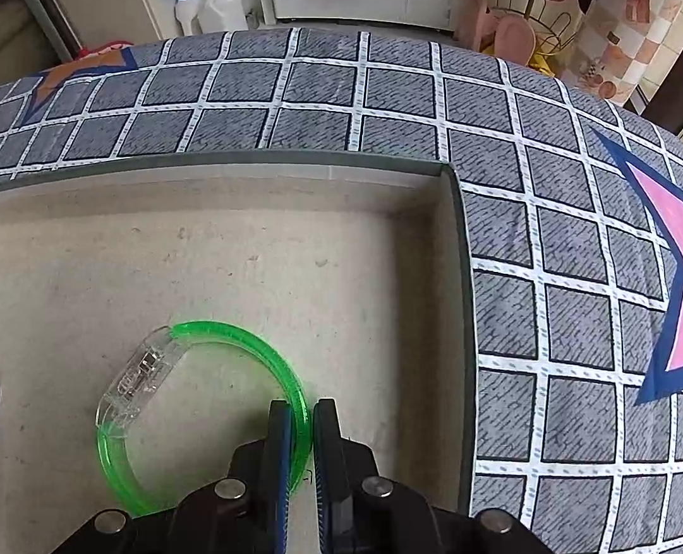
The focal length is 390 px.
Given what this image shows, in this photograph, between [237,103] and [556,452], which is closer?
[556,452]

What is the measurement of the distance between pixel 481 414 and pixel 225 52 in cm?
24.0

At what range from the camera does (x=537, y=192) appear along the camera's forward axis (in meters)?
0.169

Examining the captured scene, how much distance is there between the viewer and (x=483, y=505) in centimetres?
11.7

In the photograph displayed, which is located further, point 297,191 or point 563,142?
point 563,142

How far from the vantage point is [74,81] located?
8.17 inches

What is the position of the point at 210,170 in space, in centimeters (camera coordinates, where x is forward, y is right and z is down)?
(13.8, -4.8, -4.1)

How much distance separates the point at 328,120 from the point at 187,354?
0.128m

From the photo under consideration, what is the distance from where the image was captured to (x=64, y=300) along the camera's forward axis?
0.142m

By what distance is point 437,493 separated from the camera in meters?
0.110

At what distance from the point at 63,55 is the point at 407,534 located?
139.6 centimetres

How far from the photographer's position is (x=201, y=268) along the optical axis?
148 millimetres

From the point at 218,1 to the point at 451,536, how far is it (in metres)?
1.239

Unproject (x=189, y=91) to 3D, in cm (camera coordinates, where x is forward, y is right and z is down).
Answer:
(19.4, -8.4, -11.0)

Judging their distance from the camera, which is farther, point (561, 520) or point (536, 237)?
point (536, 237)

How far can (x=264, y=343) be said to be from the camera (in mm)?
129

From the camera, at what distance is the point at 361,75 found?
0.197 m

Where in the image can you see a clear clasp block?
[142, 379]
